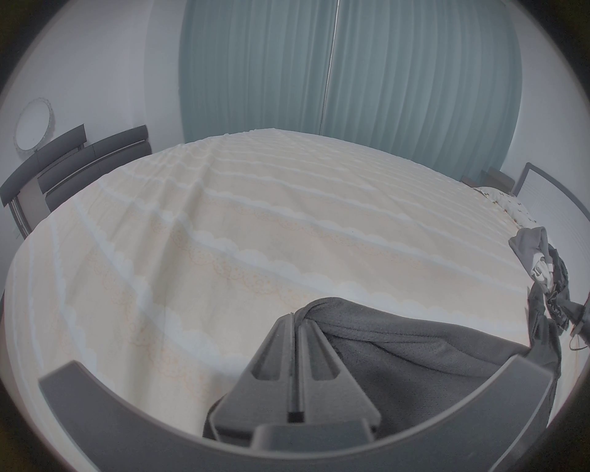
Please identify which of the point at x=191, y=118 and the point at x=337, y=331 is nearest the camera.
Answer:
The point at x=337, y=331
Distance from the point at x=337, y=331 to the point at x=190, y=206? Roughly is fine.
Answer:
19 cm
How much depth separates the point at x=359, y=328 from the point at x=294, y=275? Roughly is fine.
Answer:
3 cm
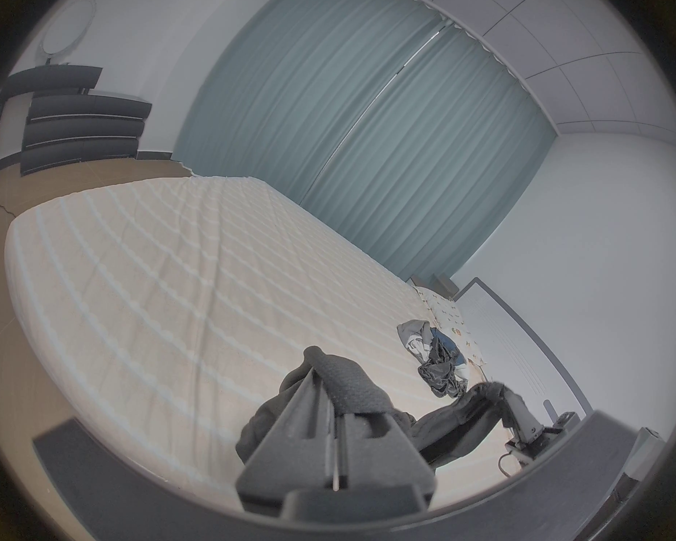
Please identify which of the point at x=172, y=264 and the point at x=441, y=197 is nearest the camera.
Answer:
The point at x=172, y=264
Distance from the point at x=441, y=197 to the point at x=433, y=137? Roughly is fine.
Answer:
55 cm
How much depth separates the point at x=192, y=373 from the point at x=211, y=248? Roughly is fine.
Answer:
22 cm
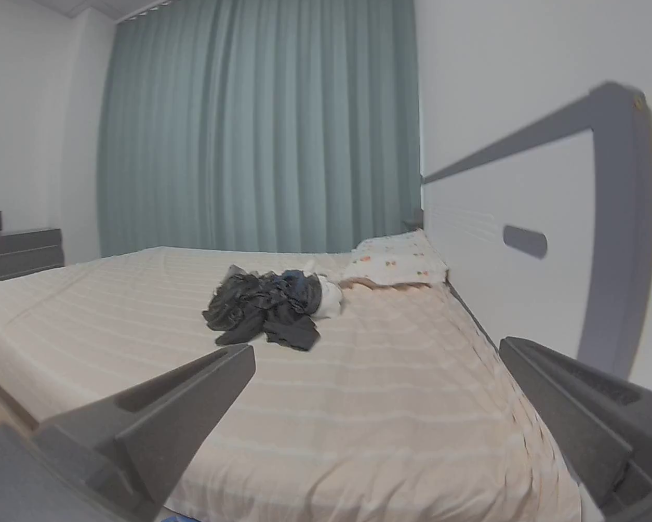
Please identify which of the point at x=500, y=443 and the point at x=364, y=290 is nearest the camera.
Answer:
The point at x=500, y=443
Distance from the point at x=257, y=320 to the point at x=499, y=298? Roughly is fine.
Answer:
60 cm
How much depth separates the point at x=315, y=454 from the point at x=157, y=83? Roughly is fine.
Answer:
171 cm
